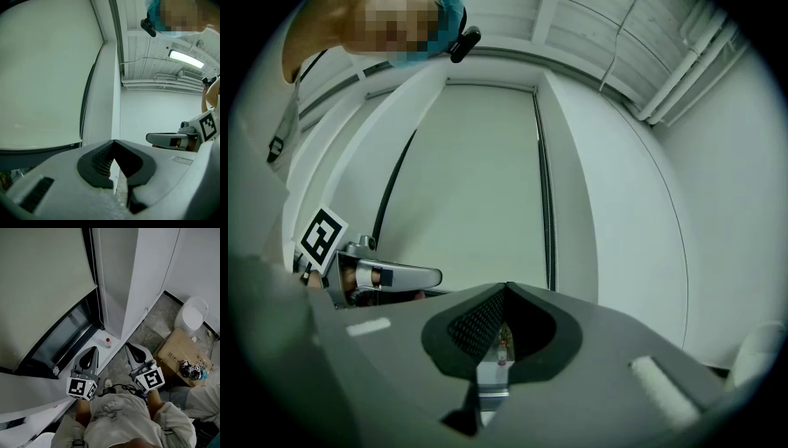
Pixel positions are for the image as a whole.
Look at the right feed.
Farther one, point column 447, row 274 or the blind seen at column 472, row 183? The blind seen at column 472, row 183
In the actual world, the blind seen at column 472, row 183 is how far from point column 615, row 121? 91.5 centimeters
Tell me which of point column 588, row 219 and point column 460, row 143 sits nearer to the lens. Point column 588, row 219
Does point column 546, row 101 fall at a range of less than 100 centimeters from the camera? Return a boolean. True
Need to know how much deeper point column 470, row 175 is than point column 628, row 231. 22.1 centimeters
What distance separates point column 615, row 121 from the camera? 55.7 centimeters
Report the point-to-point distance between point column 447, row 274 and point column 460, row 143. 59.4 centimeters
